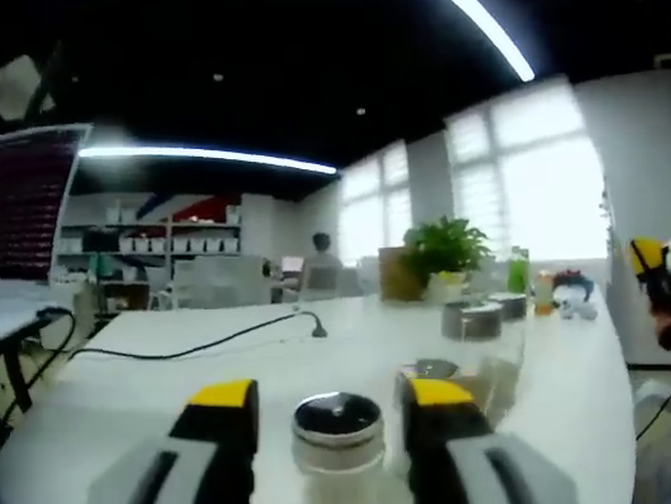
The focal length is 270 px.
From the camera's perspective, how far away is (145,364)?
33.0 cm

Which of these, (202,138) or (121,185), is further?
(121,185)

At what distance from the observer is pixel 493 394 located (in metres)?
0.184

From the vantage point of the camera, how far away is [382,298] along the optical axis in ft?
4.034

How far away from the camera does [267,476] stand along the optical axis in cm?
14.0

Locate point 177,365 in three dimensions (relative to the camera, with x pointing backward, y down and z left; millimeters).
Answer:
(-351, 185, 262)

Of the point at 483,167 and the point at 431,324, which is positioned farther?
the point at 483,167

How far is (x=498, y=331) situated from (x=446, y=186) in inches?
119.13

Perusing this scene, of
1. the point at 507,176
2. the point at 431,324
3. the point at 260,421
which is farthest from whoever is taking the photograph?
the point at 507,176

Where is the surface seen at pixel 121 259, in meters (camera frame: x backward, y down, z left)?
(-3.752, 0.085, 3.980)

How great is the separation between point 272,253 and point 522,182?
4.639m

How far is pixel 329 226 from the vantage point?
508.7 cm

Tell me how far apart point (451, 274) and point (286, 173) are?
4755mm

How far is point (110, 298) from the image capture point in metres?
3.384

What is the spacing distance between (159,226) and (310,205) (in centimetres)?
324.2

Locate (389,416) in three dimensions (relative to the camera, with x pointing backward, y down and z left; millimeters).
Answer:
(-234, 171, -58)

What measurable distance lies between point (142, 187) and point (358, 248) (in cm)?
434.7

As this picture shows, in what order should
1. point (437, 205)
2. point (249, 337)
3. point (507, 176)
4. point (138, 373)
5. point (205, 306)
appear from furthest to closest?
point (437, 205), point (507, 176), point (205, 306), point (249, 337), point (138, 373)

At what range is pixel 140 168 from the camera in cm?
359.0

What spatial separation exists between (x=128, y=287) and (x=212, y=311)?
4295 millimetres

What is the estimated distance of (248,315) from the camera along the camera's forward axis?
34.46 inches

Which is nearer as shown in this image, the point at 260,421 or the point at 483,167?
the point at 260,421

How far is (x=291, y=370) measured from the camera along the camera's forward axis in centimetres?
37.4
